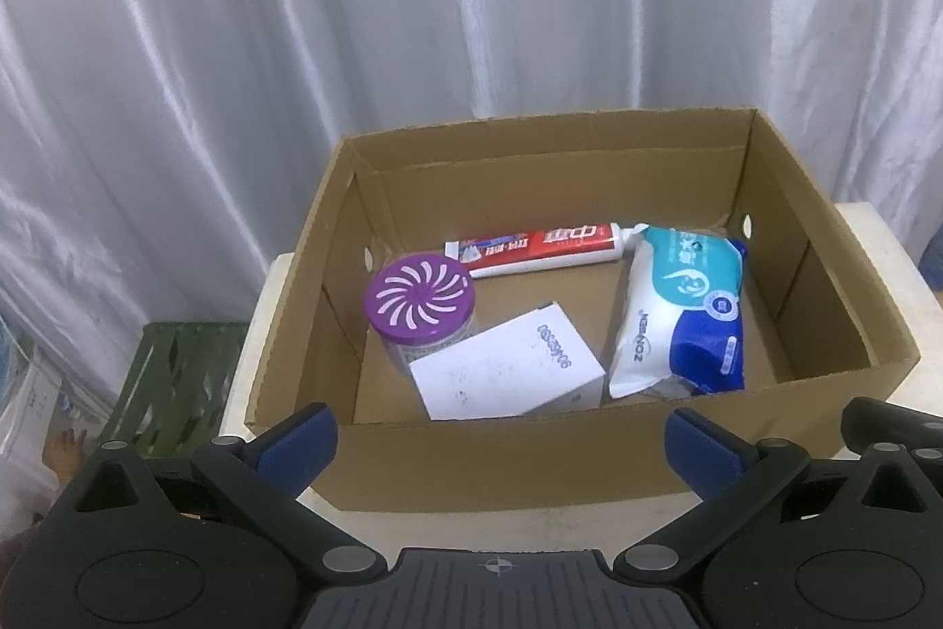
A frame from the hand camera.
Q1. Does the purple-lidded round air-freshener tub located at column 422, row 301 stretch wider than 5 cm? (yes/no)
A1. Yes.

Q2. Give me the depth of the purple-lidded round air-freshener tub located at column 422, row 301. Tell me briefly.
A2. Its depth is about 30 cm.

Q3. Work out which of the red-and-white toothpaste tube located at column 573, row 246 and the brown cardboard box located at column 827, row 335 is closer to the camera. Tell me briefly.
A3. The brown cardboard box.

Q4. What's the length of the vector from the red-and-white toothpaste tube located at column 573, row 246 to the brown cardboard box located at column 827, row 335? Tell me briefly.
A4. Close to 19 cm.

